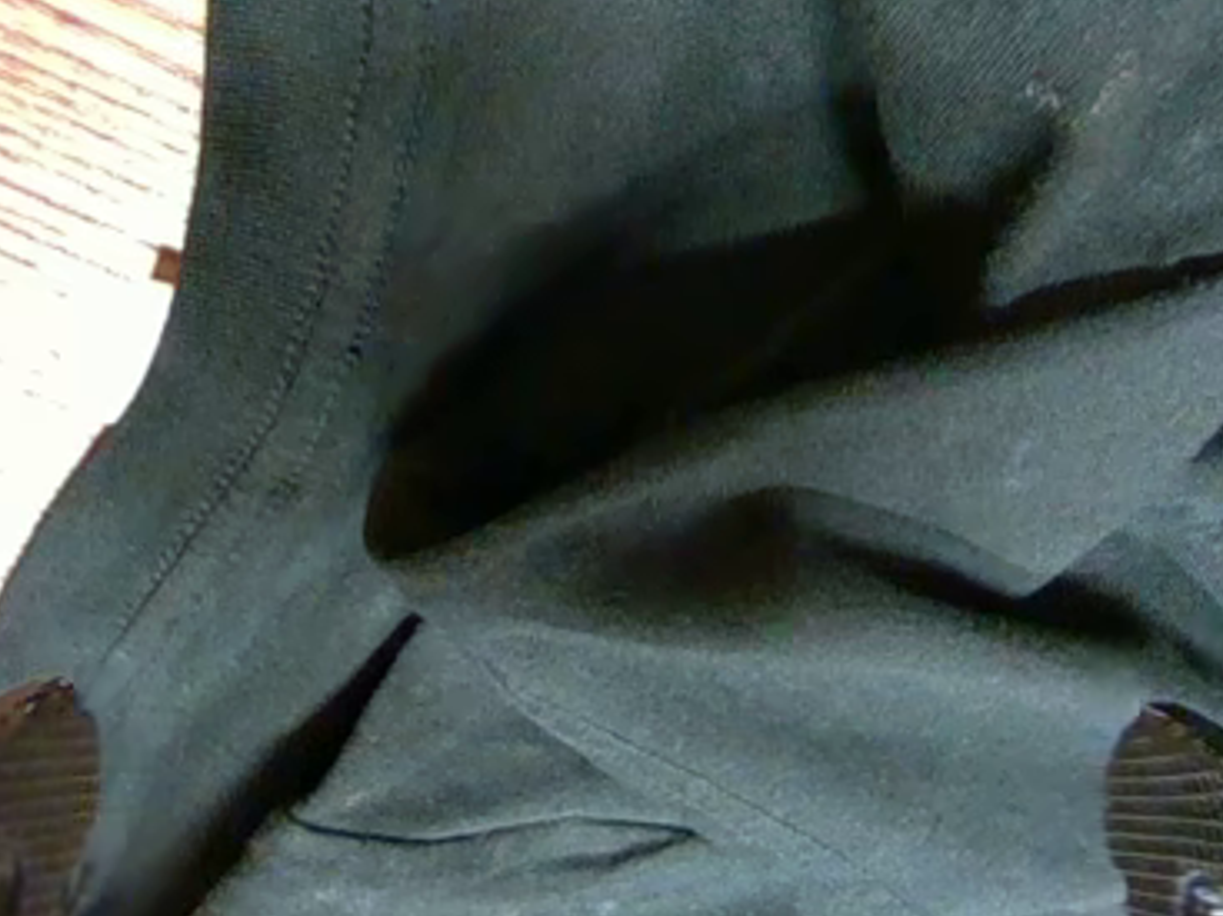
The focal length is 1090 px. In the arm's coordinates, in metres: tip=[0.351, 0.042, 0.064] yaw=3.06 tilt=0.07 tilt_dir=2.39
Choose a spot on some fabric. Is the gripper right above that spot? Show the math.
Fabric: at (891, 344)
Going straight down, the gripper lands at: (580, 367)
Gap right in the picture ≈ 0.043 m
Gap up in the picture ≈ 0.005 m
Picture right, in the arm's axes = (cos(yaw), sin(yaw)) = (cos(3.06), sin(3.06)) = (-0.997, 0.082)
Picture up, in the arm's axes = (-sin(yaw), cos(yaw)) = (-0.082, -0.997)
Move = gap right × picture right + gap up × picture up = 0.043 × (-0.997, 0.082) + 0.005 × (-0.082, -0.997) = (-0.043, -0.001) m
New position = tip + move = (0.351, 0.042) + (-0.043, -0.001) = (0.308, 0.041) m
Length of the move = √((-0.043)² + (-0.001)²) = 0.043 m
Lined up (within 0.02 m)? 0.043 ≥ 0.02, so no
